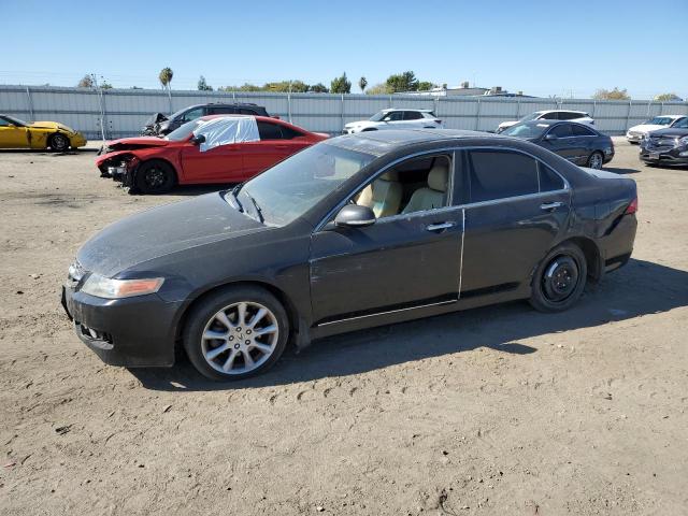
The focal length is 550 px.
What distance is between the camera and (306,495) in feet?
8.98

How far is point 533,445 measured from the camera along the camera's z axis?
10.3 feet

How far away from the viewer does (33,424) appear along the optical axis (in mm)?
3277

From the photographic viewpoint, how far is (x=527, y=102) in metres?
32.3

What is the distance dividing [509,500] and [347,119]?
92.9 feet

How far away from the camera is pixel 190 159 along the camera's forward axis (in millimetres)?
10867

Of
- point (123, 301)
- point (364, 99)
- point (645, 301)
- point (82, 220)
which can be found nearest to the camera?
point (123, 301)

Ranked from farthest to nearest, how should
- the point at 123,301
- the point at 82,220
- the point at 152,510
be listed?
the point at 82,220
the point at 123,301
the point at 152,510

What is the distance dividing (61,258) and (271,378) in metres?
4.01

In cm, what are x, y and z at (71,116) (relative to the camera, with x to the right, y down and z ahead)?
(-1256, -652, 2520)

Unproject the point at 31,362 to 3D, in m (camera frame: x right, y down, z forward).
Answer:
(-2.28, 0.77, 3.99)

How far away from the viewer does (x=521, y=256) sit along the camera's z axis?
15.2ft

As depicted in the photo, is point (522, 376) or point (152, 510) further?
point (522, 376)

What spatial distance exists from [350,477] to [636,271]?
495cm

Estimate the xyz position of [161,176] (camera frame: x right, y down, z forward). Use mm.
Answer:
(-3643, -1623, 10930)

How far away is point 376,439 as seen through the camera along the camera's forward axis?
3.18 meters

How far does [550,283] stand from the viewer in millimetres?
4918

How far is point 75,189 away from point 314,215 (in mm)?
9302

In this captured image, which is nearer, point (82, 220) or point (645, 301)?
point (645, 301)

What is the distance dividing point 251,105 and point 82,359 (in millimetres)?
14545

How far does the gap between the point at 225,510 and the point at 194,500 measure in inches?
6.9

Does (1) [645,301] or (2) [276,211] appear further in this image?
(1) [645,301]

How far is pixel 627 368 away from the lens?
4.07 metres
